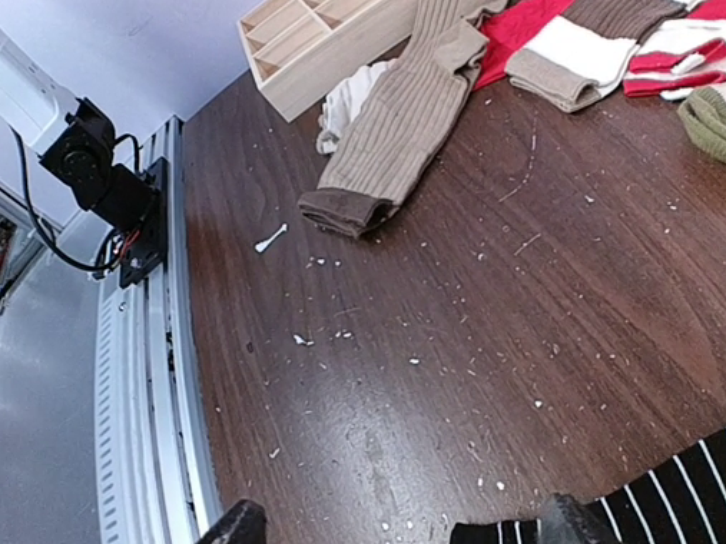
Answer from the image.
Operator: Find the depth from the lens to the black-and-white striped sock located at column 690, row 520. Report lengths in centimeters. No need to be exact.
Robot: 14 centimetres.
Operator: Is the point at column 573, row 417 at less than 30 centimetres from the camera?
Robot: Yep.
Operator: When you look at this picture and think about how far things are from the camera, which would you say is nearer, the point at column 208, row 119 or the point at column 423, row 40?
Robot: The point at column 423, row 40.
